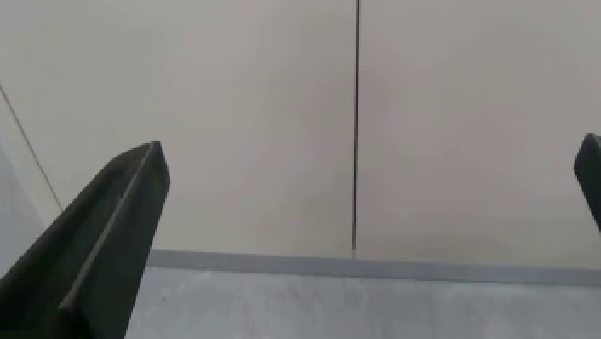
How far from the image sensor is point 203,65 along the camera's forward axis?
528 millimetres

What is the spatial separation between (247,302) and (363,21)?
48.6cm

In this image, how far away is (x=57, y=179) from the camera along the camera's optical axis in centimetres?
66.4

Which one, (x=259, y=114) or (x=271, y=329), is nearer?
(x=259, y=114)

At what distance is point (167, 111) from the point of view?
572 mm

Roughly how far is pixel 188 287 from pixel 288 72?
443 millimetres

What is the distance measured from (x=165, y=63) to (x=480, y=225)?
0.401 metres

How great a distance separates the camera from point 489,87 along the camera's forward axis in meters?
0.512

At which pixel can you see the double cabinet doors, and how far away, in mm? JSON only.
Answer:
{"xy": [474, 72], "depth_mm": 502}

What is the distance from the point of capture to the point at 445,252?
700 millimetres

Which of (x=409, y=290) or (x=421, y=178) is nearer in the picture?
(x=421, y=178)

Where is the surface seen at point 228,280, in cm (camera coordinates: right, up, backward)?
(-10.9, -16.6, -84.1)

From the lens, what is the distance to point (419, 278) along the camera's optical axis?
81.1 cm

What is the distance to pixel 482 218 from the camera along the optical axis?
64.7 cm

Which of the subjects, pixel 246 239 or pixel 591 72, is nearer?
pixel 591 72

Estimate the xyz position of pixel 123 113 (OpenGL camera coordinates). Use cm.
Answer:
(-18.2, 5.8, -58.0)

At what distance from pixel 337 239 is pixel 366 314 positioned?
0.156 m

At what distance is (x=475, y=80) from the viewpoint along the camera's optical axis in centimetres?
50.8
